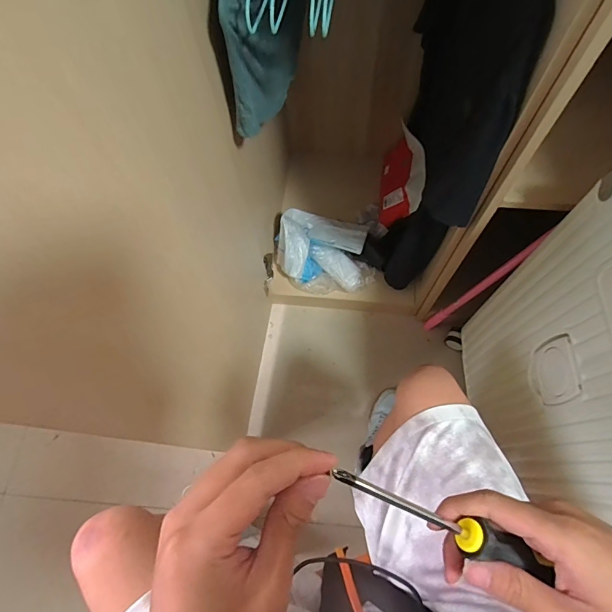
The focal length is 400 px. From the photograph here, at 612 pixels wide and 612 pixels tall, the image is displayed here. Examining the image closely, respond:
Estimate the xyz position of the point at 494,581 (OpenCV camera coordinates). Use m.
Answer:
(0.106, 0.154, 0.221)

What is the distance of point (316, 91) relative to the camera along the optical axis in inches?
42.03

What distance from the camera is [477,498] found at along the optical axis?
0.769 ft

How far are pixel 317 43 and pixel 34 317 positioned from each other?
38.74 inches

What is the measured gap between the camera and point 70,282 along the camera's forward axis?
0.949ft

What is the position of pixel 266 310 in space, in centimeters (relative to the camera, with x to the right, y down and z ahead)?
(-10.0, 1.2, 101.7)

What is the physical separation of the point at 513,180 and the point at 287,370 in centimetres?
70.2

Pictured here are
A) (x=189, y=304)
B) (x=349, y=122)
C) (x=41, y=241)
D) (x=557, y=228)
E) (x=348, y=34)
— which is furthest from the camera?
(x=349, y=122)

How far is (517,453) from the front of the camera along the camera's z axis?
68.5cm

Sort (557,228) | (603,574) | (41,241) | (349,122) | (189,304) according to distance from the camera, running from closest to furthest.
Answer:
(603,574), (41,241), (189,304), (557,228), (349,122)

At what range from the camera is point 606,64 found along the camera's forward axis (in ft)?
3.10

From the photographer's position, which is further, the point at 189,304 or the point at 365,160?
the point at 365,160

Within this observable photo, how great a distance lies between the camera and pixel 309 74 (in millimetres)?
1033

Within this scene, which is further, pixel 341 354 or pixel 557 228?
pixel 341 354

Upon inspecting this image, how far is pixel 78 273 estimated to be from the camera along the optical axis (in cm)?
29.6

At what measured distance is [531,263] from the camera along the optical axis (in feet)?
2.23

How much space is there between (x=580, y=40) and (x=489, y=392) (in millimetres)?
618

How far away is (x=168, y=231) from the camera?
1.449 feet

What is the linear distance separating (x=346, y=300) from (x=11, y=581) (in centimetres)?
105.4

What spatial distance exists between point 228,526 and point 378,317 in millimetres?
936

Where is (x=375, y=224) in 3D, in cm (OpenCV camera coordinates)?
(20.0, -23.5, 114.2)

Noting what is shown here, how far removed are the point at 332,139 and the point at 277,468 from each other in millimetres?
1143
